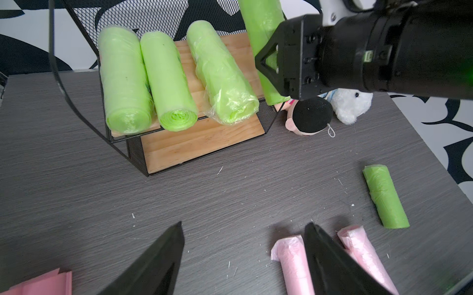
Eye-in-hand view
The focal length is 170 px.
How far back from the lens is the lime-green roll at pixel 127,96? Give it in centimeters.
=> Somewhere near 18.6 centimeters.
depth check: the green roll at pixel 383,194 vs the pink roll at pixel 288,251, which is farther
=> The green roll lies farther out.
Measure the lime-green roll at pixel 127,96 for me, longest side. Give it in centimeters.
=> close to 14.1 centimeters
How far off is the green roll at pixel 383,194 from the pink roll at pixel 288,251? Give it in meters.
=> Estimated: 0.276 meters.
